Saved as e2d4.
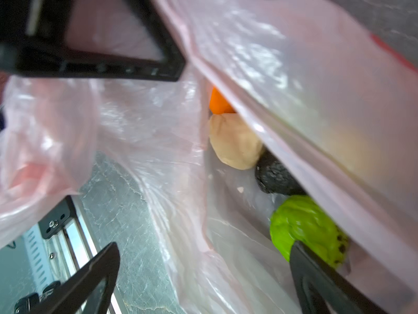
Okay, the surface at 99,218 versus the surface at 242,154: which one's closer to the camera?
the surface at 242,154
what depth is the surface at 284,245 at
0.175 meters
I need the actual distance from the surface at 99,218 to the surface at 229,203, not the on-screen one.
0.225 meters
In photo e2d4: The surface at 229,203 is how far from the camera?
0.257 meters
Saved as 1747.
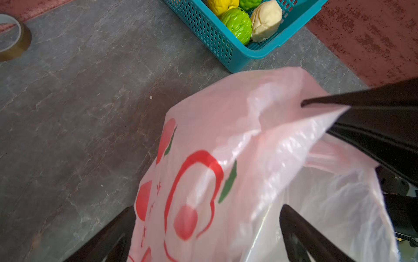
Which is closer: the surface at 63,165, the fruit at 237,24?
the surface at 63,165
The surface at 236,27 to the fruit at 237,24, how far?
0.005 meters
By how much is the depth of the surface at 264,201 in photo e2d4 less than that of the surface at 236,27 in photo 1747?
0.048 meters
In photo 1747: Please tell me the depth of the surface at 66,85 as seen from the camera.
0.282 meters
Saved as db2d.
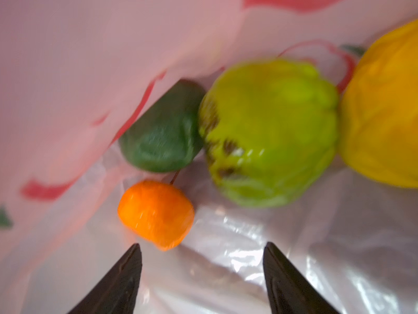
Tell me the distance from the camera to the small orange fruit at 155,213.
0.126 meters
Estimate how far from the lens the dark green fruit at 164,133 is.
0.120 meters
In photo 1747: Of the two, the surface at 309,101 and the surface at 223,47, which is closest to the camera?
the surface at 309,101
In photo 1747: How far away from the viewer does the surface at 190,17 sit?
0.307 meters
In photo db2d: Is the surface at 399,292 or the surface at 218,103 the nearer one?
the surface at 218,103
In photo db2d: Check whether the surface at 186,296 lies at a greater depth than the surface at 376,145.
yes
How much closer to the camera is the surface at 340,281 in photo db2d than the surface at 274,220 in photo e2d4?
0.068 meters
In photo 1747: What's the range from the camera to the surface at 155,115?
0.293 meters
